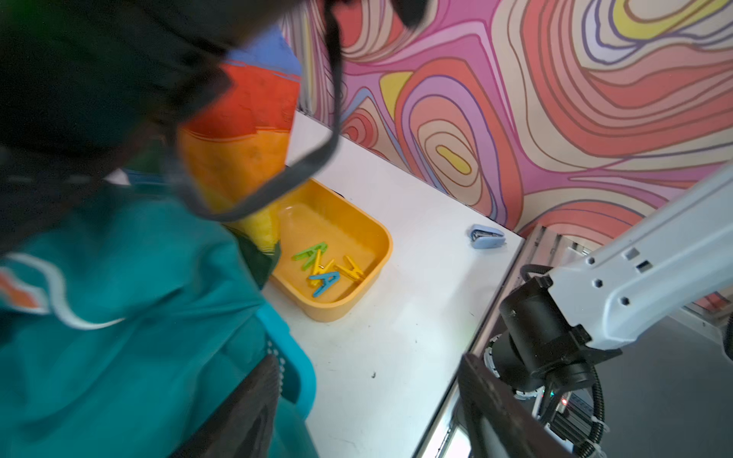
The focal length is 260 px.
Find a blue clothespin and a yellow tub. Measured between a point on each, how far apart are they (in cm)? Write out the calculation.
Blue clothespin: pixel (487, 237), depth ≈ 46.0 cm
Yellow tub: pixel (319, 218), depth ≈ 48.4 cm
Difference across the image ≈ 30.7 cm
Depth difference = 48.4 − 46.0 = 2.4 cm
Total distance = √(difference across the image² + depth difference²) = √(30.7² + 2.4²) = 30.8 cm
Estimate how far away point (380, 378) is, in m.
0.32
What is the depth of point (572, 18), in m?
0.36
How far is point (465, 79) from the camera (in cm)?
48.6
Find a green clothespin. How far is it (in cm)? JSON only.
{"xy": [309, 253], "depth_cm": 42.7}
